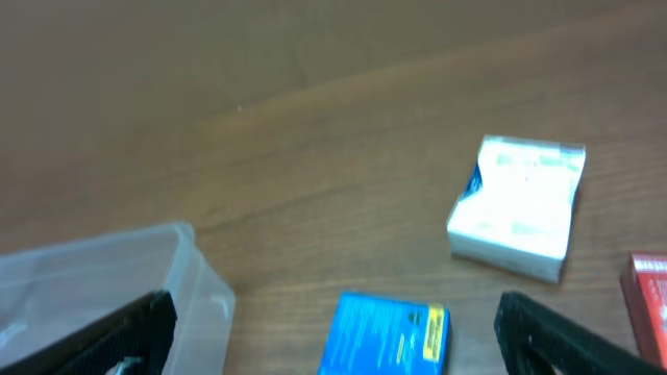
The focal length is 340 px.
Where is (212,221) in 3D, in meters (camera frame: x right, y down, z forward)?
(-0.144, 0.043, 0.411)

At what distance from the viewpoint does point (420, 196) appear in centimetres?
34.4

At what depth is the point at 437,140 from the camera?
1.293ft

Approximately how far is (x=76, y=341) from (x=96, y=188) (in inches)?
23.39

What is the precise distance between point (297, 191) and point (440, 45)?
0.330 m

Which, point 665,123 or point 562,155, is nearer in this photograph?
point 562,155

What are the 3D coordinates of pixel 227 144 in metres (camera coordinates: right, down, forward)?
(-0.160, -0.065, 0.525)

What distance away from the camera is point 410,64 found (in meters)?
0.532

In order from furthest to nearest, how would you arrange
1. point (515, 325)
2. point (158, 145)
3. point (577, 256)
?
point (158, 145), point (577, 256), point (515, 325)

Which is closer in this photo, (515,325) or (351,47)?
(515,325)

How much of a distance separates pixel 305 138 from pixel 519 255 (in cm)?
31.0

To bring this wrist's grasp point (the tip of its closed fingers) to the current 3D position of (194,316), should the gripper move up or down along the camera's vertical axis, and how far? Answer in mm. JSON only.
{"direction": "down", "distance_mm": 66}

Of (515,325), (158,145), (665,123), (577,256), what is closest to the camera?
(515,325)

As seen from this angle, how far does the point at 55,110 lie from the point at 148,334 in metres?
0.740

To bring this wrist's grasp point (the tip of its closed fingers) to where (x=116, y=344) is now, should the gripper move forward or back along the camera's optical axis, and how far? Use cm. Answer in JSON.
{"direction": "back", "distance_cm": 2.3}

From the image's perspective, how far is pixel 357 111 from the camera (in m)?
0.481

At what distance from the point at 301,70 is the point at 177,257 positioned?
1.326 ft

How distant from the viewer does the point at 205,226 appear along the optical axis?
408 millimetres

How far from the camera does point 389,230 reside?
32.7 cm

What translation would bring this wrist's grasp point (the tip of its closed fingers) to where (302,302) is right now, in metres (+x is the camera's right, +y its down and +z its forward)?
(-0.024, 0.069, 0.206)

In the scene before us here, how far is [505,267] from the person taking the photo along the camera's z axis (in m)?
0.262

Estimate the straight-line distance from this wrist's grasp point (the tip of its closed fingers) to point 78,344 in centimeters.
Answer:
5.7

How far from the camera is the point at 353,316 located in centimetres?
25.0

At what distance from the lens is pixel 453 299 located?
26.4cm

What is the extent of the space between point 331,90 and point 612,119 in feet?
1.185

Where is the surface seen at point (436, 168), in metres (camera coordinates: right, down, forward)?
(0.114, -0.019, 0.364)

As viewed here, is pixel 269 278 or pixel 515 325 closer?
pixel 515 325
